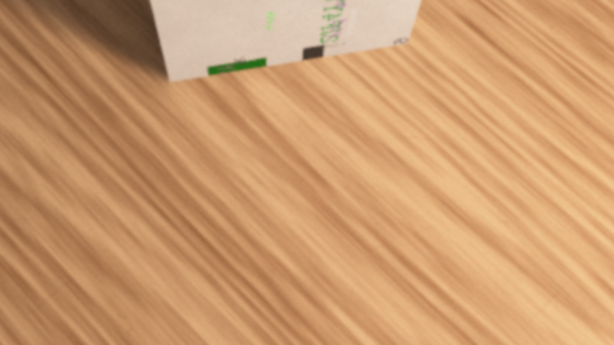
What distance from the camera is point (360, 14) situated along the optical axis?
1.550 feet

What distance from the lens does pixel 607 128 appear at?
50.7 centimetres

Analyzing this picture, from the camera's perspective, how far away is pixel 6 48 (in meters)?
0.508

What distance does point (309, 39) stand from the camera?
48.9 centimetres

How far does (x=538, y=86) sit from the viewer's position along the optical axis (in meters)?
0.515

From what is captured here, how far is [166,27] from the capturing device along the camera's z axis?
44.4 centimetres

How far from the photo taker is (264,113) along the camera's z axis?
1.643 ft

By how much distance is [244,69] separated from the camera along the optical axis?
1.669 feet
